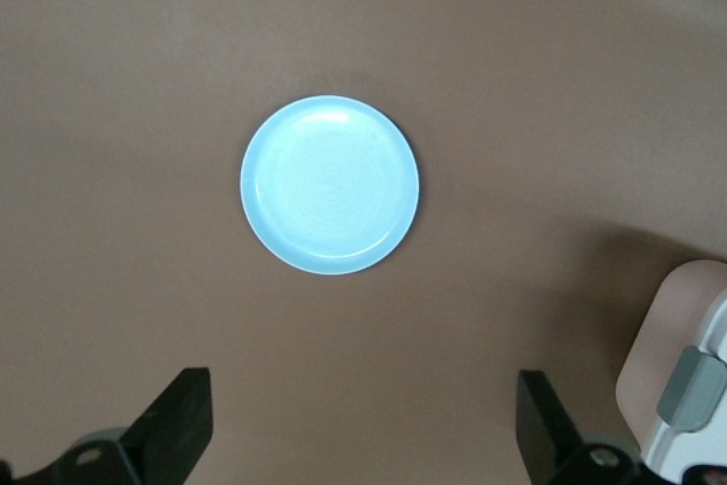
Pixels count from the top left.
Q: Compute the depth of the light blue plate in camera coordinates. Reply in plain English.
A: Around 21.4in.
Q: Would a 6in slot accommodate the light blue plate widthwise? (Y/N)
A: N
